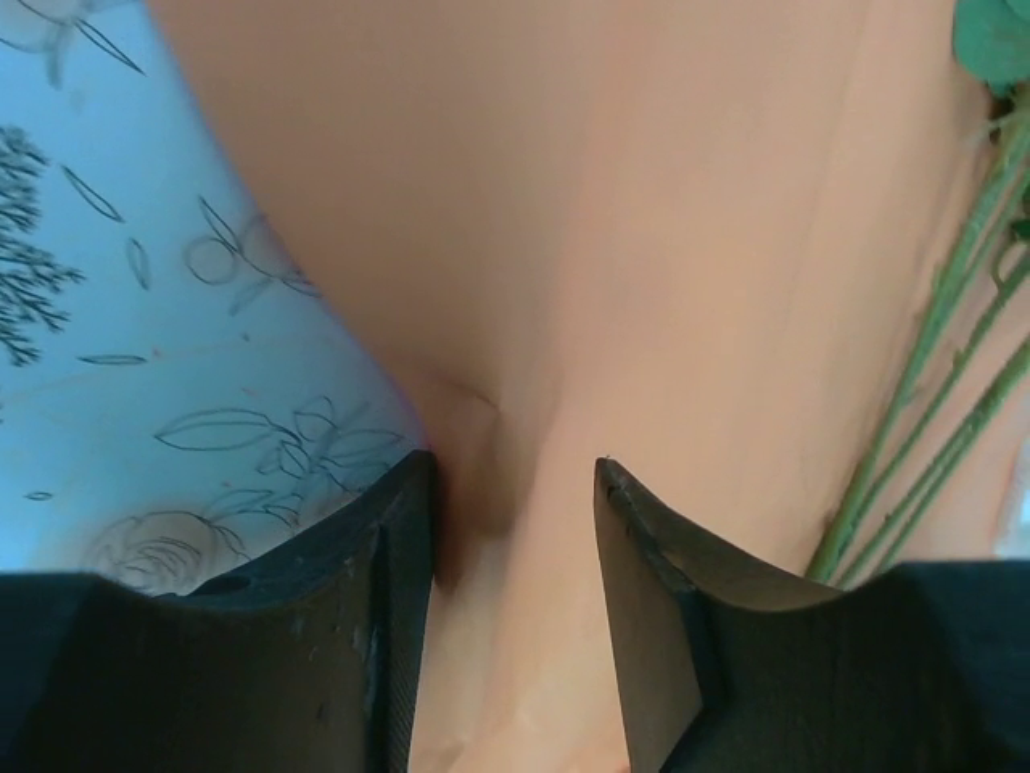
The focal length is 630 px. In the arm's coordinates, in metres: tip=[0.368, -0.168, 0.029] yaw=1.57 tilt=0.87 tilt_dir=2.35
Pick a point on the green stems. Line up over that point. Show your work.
Green stems: pixel (916, 364)
Spot straight below the gripper: (482, 451)
Offset right in the picture: about 0.253 m
Offset up in the picture: about -0.020 m (measured parallel to the ground, though from here the point appears above the landing spot)
Picture right, in the arm's axes = (cos(yaw), sin(yaw)) = (cos(1.57), sin(1.57)) = (0.001, 1.000)
Picture up, in the arm's axes = (-sin(yaw), cos(yaw)) = (-1.000, 0.001)
Move = offset right * picture right + offset up * picture up = 0.253 * (0.001, 1.000) + (-0.020) * (-1.000, 0.001) = (0.020, 0.253) m
New position = tip + move = (0.368, -0.168) + (0.020, 0.253) = (0.388, 0.085) m
Distance to move = sqrt(0.020^2 + 0.253^2) = 0.254 m
Already lined up (within 0.02 m)? 0.254 >= 0.02, so no
